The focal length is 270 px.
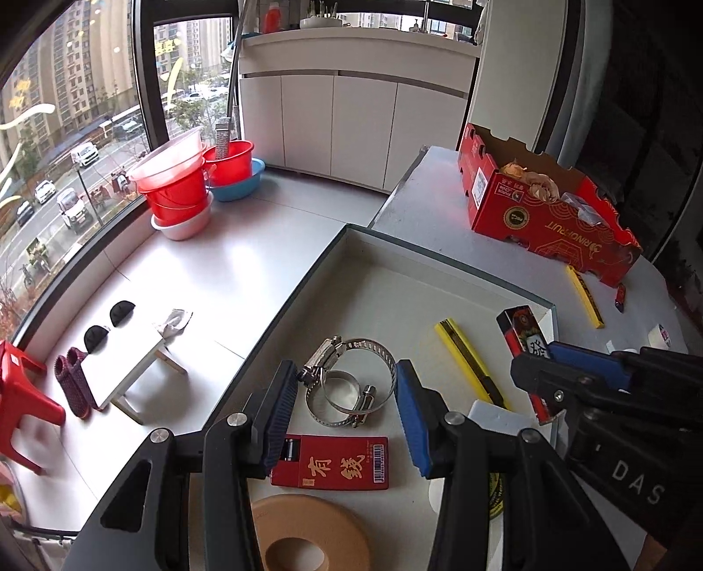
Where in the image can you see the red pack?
(333, 461)

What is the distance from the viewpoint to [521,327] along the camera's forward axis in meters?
0.122

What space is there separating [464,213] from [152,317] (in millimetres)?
1006

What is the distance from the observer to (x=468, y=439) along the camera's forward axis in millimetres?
66

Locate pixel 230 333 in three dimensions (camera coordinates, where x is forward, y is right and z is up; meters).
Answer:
(0.804, -0.366, -0.108)

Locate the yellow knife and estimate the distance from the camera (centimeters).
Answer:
(468,364), 17.7 centimeters

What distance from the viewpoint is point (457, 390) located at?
0.176 m

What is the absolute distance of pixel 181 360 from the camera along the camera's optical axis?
724mm

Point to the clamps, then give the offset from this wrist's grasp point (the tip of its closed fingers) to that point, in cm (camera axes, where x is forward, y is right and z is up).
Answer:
(327, 351), offset (-1.0, -0.7, 1.1)

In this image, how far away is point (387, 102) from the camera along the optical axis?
0.893m

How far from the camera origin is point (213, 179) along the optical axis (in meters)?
1.130

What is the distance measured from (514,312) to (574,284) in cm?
25.5

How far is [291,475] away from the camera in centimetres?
12.6

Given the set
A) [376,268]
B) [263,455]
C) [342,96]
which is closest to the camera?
[263,455]

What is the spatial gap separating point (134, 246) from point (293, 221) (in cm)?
82.8

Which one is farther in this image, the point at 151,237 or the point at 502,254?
the point at 151,237

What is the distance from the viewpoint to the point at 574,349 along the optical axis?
102 millimetres

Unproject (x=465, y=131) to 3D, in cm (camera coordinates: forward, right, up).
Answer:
(37.8, 21.6, 30.1)

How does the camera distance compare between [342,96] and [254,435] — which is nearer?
[254,435]

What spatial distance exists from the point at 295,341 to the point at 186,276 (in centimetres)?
95.9
